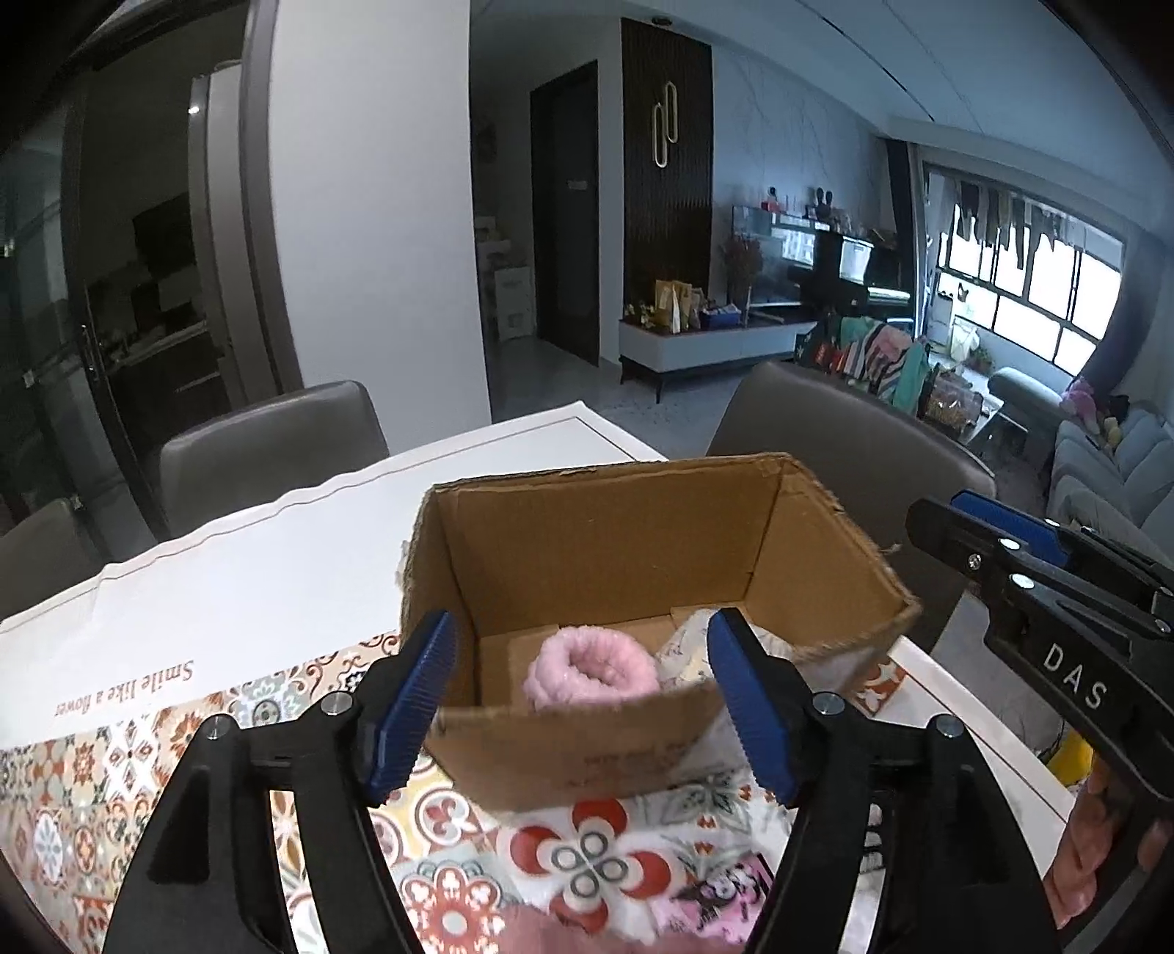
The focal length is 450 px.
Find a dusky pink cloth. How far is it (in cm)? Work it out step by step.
Position in the image: (585, 664)
Opposite edges: (529, 669), (654, 661)
Size in the image = √((654 - 529)² + (669 - 661)²) = 125 px
Physical size ≈ 7.3 cm
Depth = focal length × physical size / size in the image = 450 × 7.3 / 125 = 26.3 cm
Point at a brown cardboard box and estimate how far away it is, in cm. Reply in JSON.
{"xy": [625, 544], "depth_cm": 29.5}
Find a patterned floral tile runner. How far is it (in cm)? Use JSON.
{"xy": [511, 856], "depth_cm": 20.5}
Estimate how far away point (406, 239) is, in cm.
106.9
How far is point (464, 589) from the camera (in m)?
0.298
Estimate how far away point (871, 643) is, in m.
0.163
